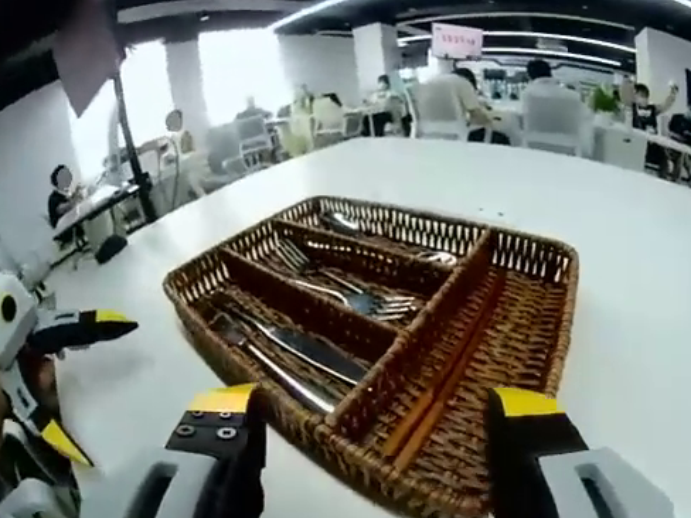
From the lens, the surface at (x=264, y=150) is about 3.34 m away.
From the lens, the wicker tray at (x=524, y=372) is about 0.18 m away.
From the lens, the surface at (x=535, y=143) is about 1.62 m away.
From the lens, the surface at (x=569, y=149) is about 1.45 m away.
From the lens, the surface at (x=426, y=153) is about 0.82 m away.
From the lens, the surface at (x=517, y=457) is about 0.06 m away.
